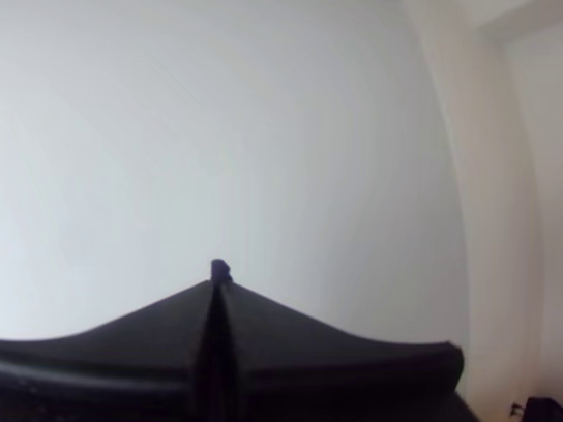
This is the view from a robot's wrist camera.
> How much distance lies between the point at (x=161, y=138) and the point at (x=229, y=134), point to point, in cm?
12.0 cm
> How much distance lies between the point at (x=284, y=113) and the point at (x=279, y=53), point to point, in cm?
13.8 cm
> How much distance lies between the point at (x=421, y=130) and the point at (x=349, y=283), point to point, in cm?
48.7 cm
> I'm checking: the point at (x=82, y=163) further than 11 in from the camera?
yes
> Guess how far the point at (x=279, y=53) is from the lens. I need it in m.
0.690 m
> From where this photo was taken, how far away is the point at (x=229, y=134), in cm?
60.6 cm
